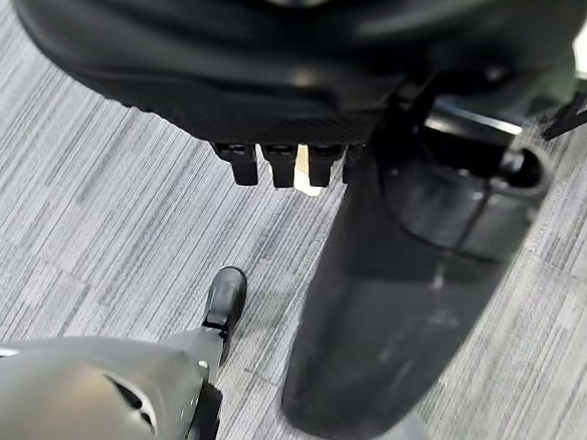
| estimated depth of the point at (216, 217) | 0.616 m. |
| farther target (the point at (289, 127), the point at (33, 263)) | The point at (33, 263). |
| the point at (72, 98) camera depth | 0.640 m. |
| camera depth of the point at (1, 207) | 0.624 m. |
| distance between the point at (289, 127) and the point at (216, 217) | 0.572 m. |
